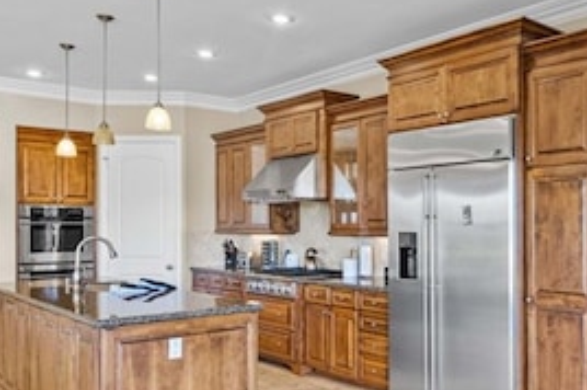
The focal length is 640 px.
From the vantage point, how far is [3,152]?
784 centimetres

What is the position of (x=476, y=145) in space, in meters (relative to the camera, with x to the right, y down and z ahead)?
(1.21, -0.33, 4.12)

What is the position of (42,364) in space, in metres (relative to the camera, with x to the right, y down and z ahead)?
(-1.56, 1.11, 4.60)

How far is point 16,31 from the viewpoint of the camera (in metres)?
5.90

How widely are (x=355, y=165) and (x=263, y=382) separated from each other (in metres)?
2.08

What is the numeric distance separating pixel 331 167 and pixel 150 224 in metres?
2.82

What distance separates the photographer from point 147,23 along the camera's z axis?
5.42 meters

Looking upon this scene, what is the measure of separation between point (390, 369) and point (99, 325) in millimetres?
2188

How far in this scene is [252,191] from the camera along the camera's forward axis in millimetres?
6819

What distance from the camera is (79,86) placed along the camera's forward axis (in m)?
7.96

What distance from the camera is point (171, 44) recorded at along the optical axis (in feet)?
19.7

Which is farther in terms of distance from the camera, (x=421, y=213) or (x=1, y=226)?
(x=1, y=226)

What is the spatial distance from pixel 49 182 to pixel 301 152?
3.13 metres

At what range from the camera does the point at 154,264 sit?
8.10 metres

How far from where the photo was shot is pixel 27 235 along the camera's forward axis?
7913mm

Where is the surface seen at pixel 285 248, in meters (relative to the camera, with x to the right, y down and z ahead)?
(-0.04, 0.61, 7.40)

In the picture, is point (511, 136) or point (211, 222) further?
point (211, 222)

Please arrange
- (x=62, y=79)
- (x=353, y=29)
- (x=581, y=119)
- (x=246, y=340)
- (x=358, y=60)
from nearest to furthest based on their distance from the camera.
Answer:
(x=581, y=119), (x=246, y=340), (x=353, y=29), (x=358, y=60), (x=62, y=79)

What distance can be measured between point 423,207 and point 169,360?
6.34 ft

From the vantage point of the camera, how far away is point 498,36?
400cm

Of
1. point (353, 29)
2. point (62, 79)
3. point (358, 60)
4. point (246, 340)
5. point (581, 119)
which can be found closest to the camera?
point (581, 119)

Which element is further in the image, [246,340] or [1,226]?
[1,226]

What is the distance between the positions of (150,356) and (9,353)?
2.09m
